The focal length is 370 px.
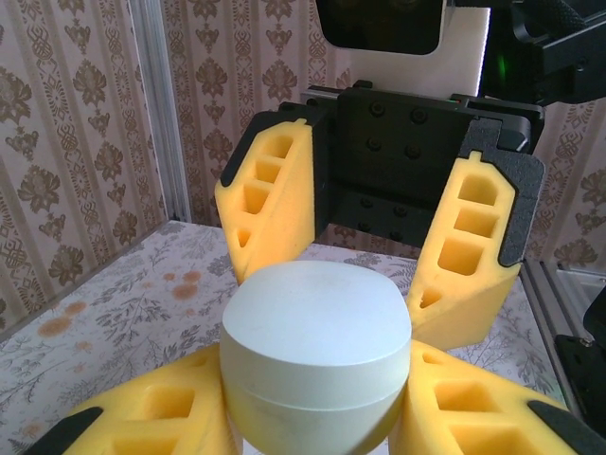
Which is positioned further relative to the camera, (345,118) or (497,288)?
(345,118)

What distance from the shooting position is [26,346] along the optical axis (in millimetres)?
485

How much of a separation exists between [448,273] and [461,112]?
0.062 meters

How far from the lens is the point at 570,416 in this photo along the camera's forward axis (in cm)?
5.7

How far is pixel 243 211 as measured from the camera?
0.123 meters

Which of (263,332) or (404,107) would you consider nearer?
(263,332)

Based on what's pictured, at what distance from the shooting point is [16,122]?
507 millimetres

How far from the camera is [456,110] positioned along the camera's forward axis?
0.130 meters

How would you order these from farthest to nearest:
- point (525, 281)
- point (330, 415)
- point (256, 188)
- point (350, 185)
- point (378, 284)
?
point (525, 281), point (350, 185), point (256, 188), point (378, 284), point (330, 415)

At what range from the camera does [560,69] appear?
7.35 inches

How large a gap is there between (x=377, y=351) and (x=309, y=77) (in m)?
0.661

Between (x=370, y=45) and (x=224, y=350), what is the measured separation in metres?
0.108

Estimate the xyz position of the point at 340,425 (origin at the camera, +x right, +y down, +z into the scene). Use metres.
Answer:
(0.006, 0.033, 0.061)

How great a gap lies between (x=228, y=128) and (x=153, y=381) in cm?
73.0

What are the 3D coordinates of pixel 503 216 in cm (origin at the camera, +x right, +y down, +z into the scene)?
(5.6, -0.3, 10.5)

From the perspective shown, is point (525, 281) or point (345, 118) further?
point (525, 281)

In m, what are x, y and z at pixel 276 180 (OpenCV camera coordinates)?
(-0.010, -0.016, 0.126)

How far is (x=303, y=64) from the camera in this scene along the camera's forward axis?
650 mm

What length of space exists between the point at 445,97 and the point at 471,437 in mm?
125

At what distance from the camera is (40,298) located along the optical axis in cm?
57.9

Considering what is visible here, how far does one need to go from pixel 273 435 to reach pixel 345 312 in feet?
0.083

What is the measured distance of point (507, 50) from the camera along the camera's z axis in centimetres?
19.6

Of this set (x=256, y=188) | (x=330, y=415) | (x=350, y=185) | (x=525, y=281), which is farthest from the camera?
(x=525, y=281)
